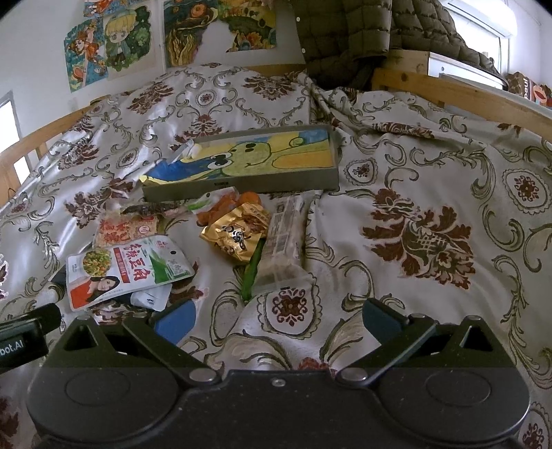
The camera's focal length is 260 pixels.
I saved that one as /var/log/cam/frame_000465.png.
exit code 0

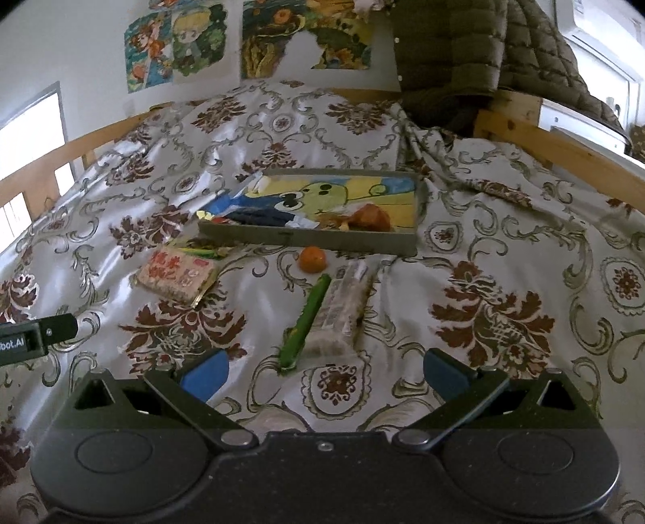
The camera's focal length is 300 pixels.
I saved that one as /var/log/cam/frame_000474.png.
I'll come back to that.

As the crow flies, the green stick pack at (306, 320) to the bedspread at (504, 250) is 29.3 centimetres.
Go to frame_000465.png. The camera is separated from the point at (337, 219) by 33.0 centimetres.
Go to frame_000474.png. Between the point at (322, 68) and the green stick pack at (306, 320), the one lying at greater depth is the point at (322, 68).
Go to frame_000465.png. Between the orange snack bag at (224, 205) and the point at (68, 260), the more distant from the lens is the orange snack bag at (224, 205).
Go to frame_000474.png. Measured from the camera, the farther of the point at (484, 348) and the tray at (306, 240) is the tray at (306, 240).
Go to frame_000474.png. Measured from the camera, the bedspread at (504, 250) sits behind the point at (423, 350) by 9.9 centimetres.
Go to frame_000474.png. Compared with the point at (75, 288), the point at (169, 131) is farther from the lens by 39.0 centimetres.
